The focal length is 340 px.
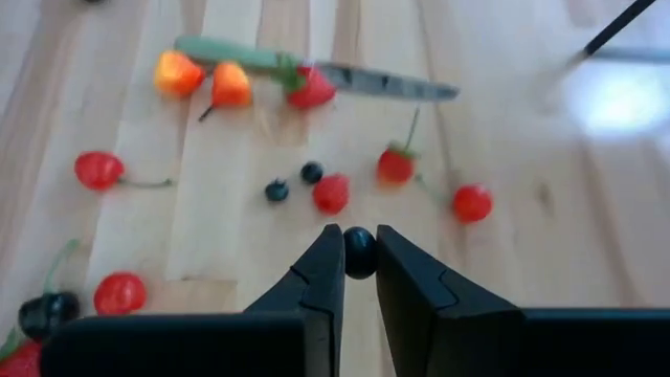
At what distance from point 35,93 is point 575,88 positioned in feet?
1.37

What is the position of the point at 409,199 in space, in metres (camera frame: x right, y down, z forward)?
(0.053, 0.008, 0.237)

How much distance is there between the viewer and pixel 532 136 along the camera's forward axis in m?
0.26

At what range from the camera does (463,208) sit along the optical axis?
0.22 metres

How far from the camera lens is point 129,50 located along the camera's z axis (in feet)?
0.85

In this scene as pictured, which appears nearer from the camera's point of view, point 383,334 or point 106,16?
point 383,334

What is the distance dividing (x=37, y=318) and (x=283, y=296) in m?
0.19

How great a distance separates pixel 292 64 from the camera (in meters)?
0.26

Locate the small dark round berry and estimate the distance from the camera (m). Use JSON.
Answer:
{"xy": [359, 249], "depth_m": 0.103}

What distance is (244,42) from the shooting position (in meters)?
0.27

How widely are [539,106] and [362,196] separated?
168 mm

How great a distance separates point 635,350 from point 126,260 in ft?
0.77

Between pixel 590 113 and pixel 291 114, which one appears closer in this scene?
pixel 291 114

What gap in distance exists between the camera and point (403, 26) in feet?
0.95

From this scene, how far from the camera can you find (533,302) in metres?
0.22

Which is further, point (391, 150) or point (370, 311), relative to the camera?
point (391, 150)

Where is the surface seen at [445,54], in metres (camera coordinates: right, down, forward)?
(0.094, -0.110, 0.284)

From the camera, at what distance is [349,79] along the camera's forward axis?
10.48 inches
